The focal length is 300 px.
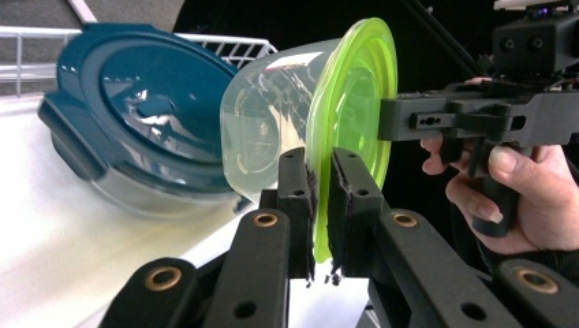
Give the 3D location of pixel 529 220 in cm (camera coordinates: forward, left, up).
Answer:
(20.2, -16.6, -3.9)

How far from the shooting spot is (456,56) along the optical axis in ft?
3.150

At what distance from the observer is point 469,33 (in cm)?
93.5

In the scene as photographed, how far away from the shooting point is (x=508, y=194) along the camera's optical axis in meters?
0.203

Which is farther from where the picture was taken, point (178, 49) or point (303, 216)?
point (178, 49)

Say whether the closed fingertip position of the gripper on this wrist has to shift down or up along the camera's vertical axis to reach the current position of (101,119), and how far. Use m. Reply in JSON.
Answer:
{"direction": "up", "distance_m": 0.031}

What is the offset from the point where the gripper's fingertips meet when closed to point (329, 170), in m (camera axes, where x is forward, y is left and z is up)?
(-0.006, -0.004, 0.004)

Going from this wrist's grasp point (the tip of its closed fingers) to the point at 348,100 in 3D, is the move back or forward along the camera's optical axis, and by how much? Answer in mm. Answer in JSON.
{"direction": "forward", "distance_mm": 56}

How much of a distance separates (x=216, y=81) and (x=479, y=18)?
39.69 inches

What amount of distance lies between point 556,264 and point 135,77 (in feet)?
1.030

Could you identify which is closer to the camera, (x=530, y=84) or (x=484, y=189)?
(x=530, y=84)

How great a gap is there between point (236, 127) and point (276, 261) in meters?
0.123

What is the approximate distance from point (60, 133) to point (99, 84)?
0.039m

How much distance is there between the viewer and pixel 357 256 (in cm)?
8.0

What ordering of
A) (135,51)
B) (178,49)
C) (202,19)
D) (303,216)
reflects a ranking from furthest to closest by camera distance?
(202,19), (178,49), (135,51), (303,216)

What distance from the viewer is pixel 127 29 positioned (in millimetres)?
216

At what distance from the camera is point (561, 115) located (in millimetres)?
166

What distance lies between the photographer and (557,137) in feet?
0.562

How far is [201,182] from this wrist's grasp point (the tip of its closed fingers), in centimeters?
9.2

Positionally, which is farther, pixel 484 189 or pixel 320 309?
pixel 320 309

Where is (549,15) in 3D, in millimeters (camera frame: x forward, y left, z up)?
(172, -153, 86)

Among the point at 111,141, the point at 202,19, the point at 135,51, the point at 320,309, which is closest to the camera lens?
the point at 111,141

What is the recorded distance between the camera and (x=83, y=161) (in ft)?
0.515

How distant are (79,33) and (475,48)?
42.95 inches

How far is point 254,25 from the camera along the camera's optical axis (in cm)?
129.0

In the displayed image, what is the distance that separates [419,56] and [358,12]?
0.277 m

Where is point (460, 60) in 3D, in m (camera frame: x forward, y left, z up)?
(0.958, -0.565, 0.335)
